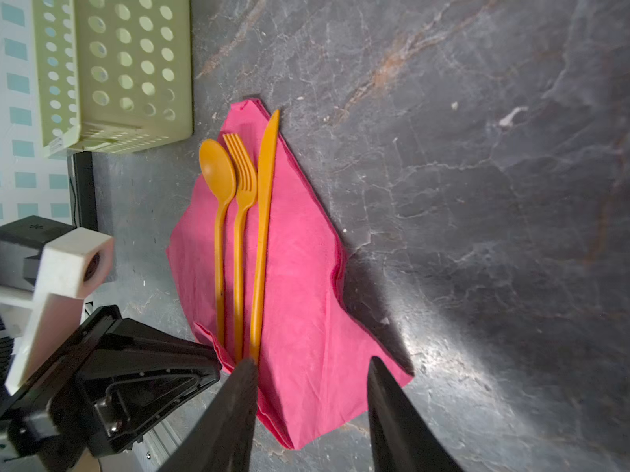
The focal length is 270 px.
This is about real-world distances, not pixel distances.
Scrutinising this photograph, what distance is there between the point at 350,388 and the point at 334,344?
0.022 metres

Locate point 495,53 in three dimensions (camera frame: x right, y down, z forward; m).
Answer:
(0.066, -0.063, 0.095)

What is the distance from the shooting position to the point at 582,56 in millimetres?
81

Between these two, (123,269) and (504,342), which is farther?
(123,269)

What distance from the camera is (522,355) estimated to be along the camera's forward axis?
9.9 cm

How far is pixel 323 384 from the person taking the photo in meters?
0.151

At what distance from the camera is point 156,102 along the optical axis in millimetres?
207

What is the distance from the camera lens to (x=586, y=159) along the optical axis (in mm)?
83

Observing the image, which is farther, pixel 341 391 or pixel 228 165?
pixel 228 165

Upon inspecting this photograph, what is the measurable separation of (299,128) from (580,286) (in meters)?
0.141

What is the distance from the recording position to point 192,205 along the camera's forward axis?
0.240 meters

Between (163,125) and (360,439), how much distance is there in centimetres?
25.1

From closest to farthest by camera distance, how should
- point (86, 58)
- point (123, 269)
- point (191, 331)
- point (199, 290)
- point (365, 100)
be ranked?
point (365, 100) < point (86, 58) < point (199, 290) < point (191, 331) < point (123, 269)

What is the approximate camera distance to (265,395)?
18.8cm

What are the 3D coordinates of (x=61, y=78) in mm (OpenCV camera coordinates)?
(-301, -175, 302)

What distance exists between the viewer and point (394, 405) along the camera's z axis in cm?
7.2

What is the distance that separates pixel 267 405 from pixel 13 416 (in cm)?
13.2

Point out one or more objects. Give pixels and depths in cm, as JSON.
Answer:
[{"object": "magenta paper napkin", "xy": [304, 286], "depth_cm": 15.8}]
